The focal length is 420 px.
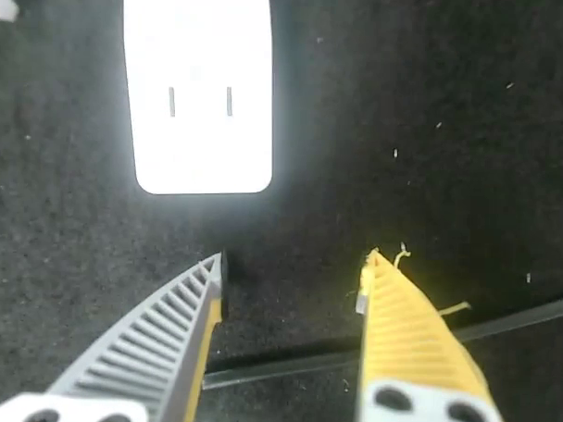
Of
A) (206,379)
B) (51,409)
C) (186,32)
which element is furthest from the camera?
(206,379)

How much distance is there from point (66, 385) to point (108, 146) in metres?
0.06

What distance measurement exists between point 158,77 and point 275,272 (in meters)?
0.06

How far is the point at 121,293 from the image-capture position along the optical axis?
127 millimetres

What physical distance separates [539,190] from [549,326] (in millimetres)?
45

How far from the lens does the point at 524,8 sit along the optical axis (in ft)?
0.36

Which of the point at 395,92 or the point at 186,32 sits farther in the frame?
the point at 395,92

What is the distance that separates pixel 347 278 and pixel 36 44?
0.11 m

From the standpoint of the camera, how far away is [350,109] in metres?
0.12

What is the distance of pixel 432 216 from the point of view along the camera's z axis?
125 millimetres

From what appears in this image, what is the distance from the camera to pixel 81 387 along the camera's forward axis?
7.7 centimetres

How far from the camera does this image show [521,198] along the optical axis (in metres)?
0.12

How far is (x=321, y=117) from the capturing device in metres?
0.12

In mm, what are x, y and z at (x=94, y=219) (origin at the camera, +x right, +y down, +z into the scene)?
(-54, 3, 121)

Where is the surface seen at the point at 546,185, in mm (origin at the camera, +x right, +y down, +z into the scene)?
(76, -7, 124)

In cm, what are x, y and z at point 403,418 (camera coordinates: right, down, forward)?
(2.0, 3.4, 7.0)

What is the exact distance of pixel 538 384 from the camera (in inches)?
5.56

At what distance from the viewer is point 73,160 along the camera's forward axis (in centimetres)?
11.6

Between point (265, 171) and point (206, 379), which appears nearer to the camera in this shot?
point (265, 171)

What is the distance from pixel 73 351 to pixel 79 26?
96 mm

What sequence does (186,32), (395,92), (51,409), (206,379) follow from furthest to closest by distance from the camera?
(206,379), (395,92), (186,32), (51,409)

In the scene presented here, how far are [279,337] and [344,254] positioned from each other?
0.03 m

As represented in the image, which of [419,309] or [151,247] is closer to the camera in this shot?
[419,309]
